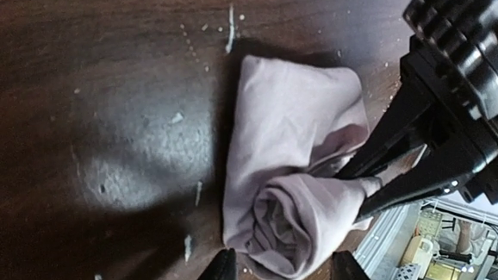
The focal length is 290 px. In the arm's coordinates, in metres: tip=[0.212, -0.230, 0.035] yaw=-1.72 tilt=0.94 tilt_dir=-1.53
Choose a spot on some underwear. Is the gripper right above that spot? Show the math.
Underwear: at (293, 116)
Spot straight below the gripper: (257, 247)
Error right in the picture ≈ 0.031 m
Error up in the picture ≈ 0.043 m
Picture right, in the arm's axes = (cos(yaw), sin(yaw)) = (cos(-1.72), sin(-1.72)) = (-0.149, -0.989)
Picture up, in the arm's axes = (-sin(yaw), cos(yaw)) = (0.989, -0.149)
Move = error right × picture right + error up × picture up = 0.031 × (-0.149, -0.989) + 0.043 × (0.989, -0.149) = (0.038, -0.037) m
Goal = tip + move = (0.212, -0.230) + (0.038, -0.037) = (0.250, -0.267) m
Length of the move = √(0.038² + (-0.037)²) = 0.053 m
Lined up (within 0.02 m)? 0.053 ≥ 0.02, so no
